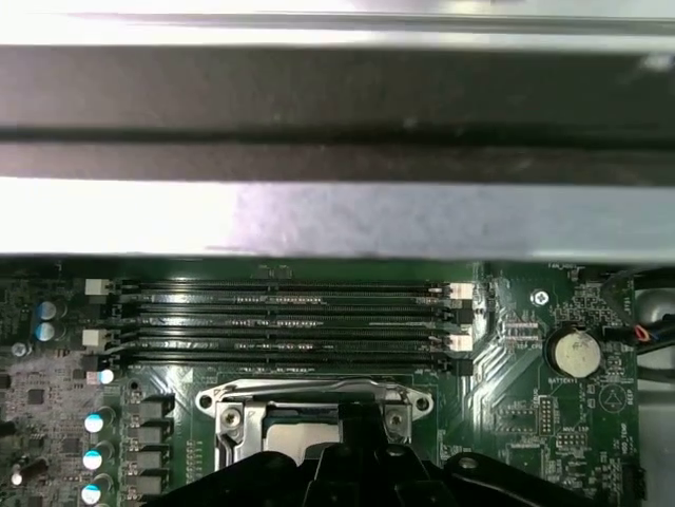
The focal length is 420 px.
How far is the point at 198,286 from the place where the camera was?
18.3cm

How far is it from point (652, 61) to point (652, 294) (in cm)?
21.2

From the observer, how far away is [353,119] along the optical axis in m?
0.035

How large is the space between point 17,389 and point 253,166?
0.207 meters

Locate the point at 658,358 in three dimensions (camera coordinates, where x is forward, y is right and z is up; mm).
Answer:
(198, 155, -48)

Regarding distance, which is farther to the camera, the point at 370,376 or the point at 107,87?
the point at 370,376

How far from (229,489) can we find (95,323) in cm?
11.2

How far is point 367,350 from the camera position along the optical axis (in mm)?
181

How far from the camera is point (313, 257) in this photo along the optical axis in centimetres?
3.6

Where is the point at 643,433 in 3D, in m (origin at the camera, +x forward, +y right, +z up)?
(0.196, 0.146, -0.083)

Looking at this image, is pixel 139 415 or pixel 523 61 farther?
pixel 139 415

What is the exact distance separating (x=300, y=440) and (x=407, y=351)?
5.9 cm

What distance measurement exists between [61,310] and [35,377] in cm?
3.2

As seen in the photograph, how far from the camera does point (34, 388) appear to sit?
0.181 metres

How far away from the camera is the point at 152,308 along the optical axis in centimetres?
18.1

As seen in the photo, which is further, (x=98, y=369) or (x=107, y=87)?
(x=98, y=369)

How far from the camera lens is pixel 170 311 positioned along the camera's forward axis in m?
0.182

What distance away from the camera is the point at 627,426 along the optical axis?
0.182 metres

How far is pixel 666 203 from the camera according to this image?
0.118ft

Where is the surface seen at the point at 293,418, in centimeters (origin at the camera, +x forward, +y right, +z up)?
(17.5, -1.7, -6.7)

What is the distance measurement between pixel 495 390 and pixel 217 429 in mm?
121
